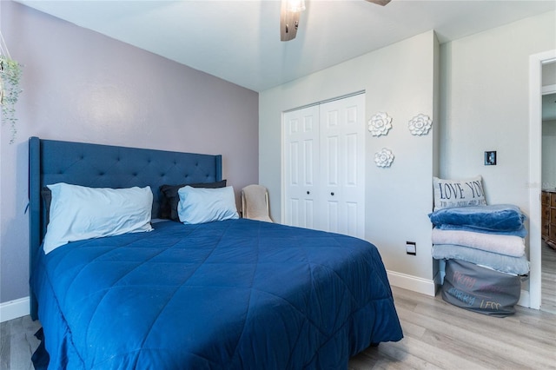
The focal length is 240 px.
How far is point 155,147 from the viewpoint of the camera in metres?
2.64

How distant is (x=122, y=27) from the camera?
2.16 m

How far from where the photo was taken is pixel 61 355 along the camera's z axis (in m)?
0.93

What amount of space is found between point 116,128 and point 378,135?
8.82 feet

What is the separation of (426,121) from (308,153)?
1438mm

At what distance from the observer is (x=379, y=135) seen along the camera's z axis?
2.59 meters

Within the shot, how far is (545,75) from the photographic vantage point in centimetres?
236

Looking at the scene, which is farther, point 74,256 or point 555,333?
point 555,333

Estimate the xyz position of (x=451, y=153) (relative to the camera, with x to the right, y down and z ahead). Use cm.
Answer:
(178, -33, 246)

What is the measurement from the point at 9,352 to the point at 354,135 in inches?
133

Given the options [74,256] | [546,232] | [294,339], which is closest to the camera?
[294,339]

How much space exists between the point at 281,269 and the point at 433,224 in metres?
1.89

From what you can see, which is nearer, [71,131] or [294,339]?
[294,339]

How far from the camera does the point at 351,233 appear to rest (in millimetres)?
2904

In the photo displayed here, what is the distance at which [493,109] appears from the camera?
2.24m

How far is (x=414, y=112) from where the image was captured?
2367mm

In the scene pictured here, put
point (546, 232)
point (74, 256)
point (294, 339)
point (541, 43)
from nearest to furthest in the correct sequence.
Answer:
point (294, 339), point (74, 256), point (541, 43), point (546, 232)

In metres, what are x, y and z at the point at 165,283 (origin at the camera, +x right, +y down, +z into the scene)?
(-0.45, 0.40, 0.96)

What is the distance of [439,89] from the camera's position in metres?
2.50

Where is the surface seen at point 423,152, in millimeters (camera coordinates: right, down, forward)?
(1418, -317, 2332)

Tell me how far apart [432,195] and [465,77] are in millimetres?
1233

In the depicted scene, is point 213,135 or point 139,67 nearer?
point 139,67

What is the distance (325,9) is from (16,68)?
2304mm
